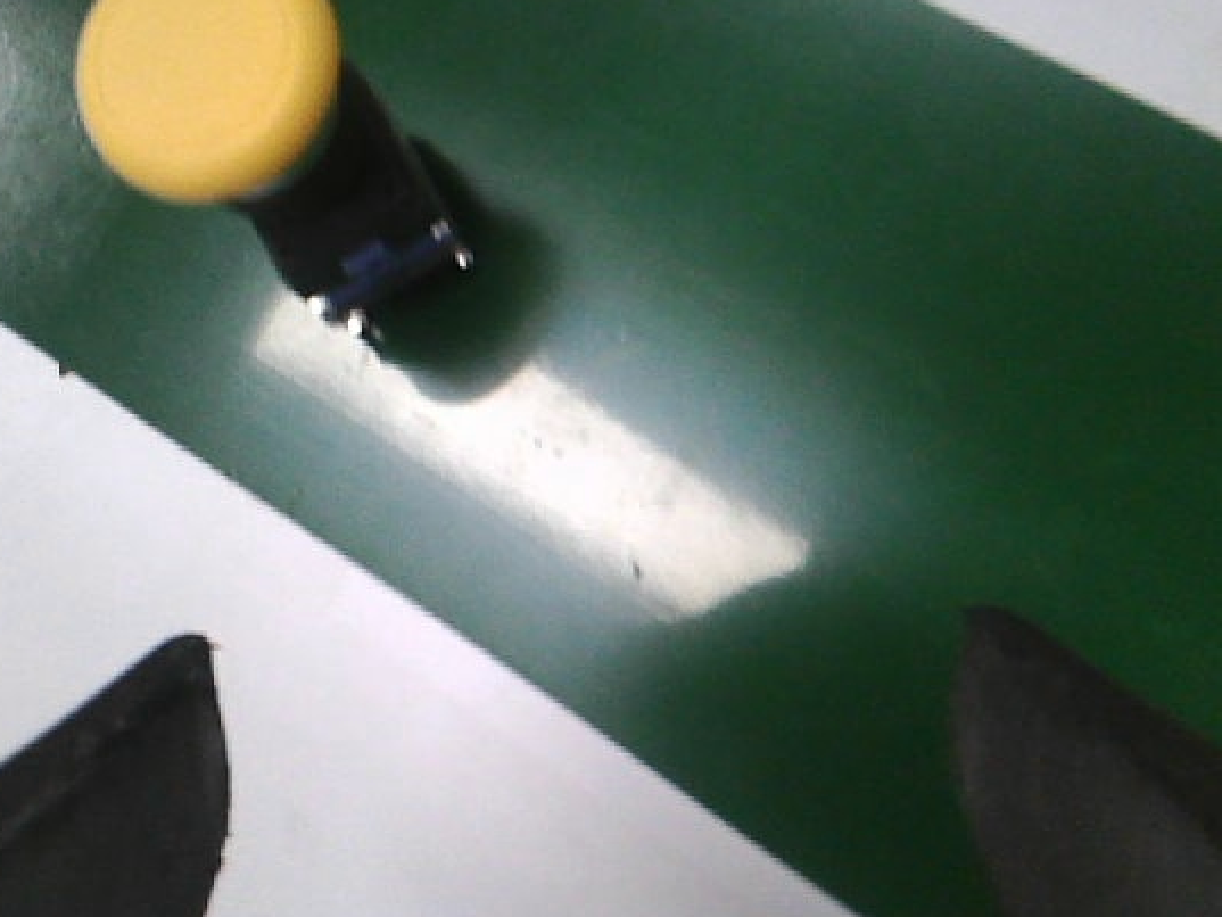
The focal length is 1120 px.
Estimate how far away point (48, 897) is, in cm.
8.1
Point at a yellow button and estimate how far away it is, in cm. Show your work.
Position in the image: (208, 67)
Opposite edges: (78, 64), (340, 64)
Size in the image = 340 − 78 = 262 px
Real size ≈ 3.2 cm
Depth = focal length × real size / size in the image = 1120 × 3.2 / 262 = 13.7 cm
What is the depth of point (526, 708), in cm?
27.7
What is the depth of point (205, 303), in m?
0.232
